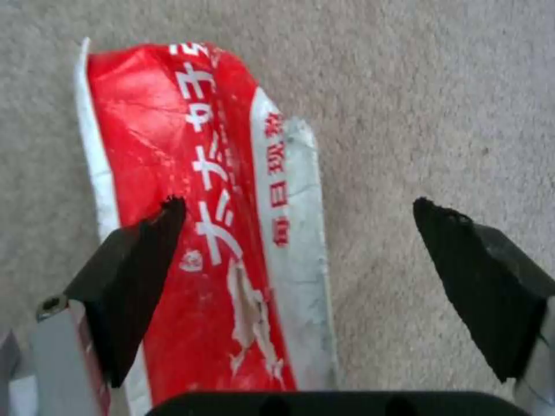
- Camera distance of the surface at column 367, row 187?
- About 15.7 centimetres.
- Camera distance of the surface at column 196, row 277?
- About 12.6 centimetres.
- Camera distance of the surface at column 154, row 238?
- About 9.6 centimetres.
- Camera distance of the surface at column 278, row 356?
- About 12.9 centimetres.
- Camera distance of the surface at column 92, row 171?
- About 11.7 centimetres.
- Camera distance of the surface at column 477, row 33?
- About 18.9 centimetres.
